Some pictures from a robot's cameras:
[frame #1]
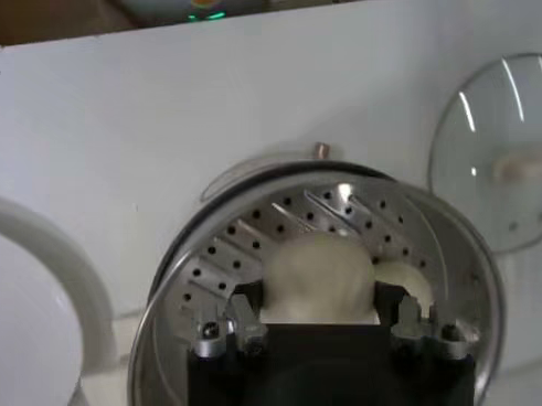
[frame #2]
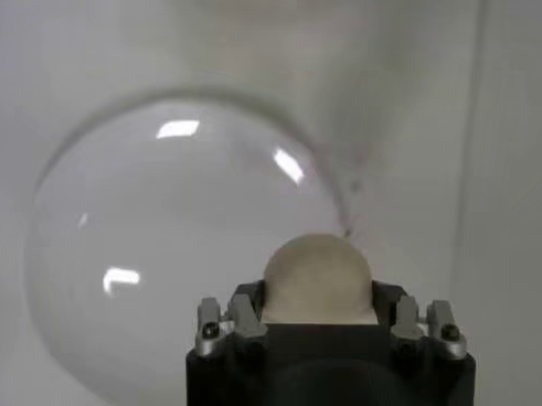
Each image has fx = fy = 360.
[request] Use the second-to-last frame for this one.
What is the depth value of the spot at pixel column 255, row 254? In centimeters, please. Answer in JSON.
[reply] {"estimate_cm": 31.1}
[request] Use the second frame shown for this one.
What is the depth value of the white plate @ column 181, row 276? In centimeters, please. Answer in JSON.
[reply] {"estimate_cm": 39.7}
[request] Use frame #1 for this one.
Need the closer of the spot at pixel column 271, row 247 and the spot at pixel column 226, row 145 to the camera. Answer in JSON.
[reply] {"estimate": "spot at pixel column 271, row 247"}
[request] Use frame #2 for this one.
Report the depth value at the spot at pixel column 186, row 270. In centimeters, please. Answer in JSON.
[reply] {"estimate_cm": 39.8}
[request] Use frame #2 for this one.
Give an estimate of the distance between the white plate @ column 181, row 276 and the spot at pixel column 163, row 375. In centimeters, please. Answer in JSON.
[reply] {"estimate_cm": 10.2}
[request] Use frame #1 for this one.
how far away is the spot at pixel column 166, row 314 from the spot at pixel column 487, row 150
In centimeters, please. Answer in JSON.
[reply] {"estimate_cm": 46.2}
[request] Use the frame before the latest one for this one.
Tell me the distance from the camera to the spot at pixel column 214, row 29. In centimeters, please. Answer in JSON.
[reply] {"estimate_cm": 40.3}
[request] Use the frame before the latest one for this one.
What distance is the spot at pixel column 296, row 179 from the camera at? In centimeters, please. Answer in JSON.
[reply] {"estimate_cm": 25.6}
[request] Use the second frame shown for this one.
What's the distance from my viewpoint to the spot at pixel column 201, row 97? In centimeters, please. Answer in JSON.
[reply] {"estimate_cm": 39.7}
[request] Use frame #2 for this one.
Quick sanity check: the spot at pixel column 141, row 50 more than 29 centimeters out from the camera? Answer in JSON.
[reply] {"estimate": true}
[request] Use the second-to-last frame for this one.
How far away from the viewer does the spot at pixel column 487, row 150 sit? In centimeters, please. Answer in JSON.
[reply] {"estimate_cm": 48.5}
